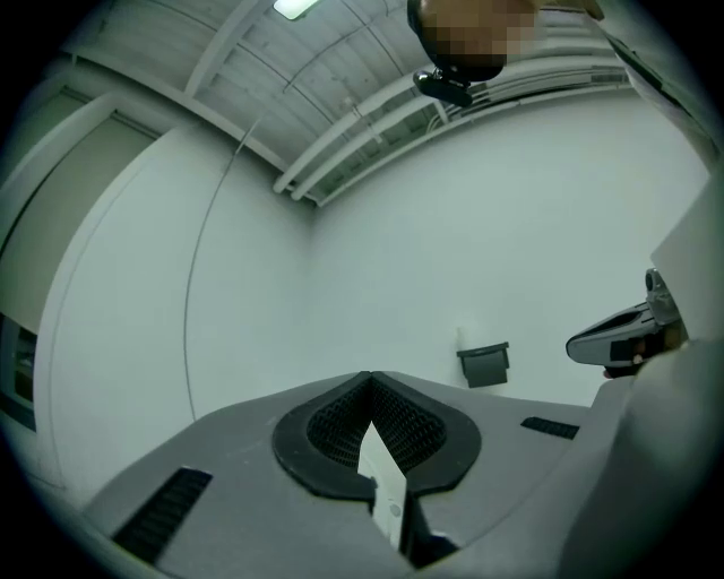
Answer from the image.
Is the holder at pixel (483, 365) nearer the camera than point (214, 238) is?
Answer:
Yes
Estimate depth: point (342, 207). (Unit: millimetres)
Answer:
It's about 1357 millimetres away.
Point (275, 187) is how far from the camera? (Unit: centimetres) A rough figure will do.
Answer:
Estimated at 120 centimetres.
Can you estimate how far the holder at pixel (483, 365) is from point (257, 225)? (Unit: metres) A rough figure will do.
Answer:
About 1.46 metres.
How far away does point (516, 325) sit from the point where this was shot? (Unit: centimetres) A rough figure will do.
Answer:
About 51 centimetres from the camera.
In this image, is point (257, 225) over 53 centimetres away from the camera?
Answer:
Yes
